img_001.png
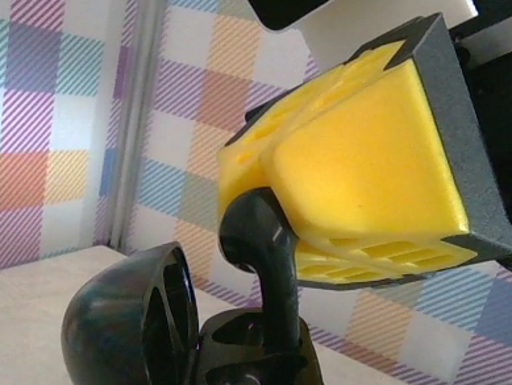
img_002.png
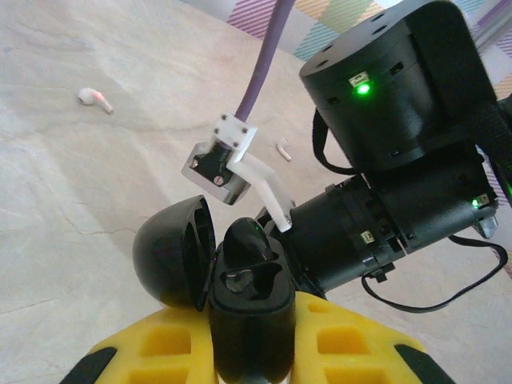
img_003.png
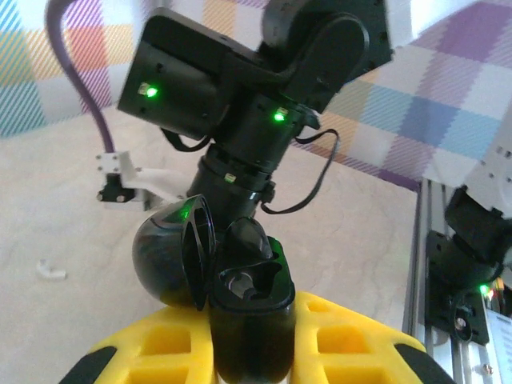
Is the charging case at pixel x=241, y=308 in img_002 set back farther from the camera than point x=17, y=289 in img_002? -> No.
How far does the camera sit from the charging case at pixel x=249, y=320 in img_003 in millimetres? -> About 63 mm from the camera.
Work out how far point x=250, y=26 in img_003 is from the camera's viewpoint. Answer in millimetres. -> It's 731 mm away.
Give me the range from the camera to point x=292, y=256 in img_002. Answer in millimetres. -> Maybe 181 mm.
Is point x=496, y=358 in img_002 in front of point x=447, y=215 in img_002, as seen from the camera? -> No.
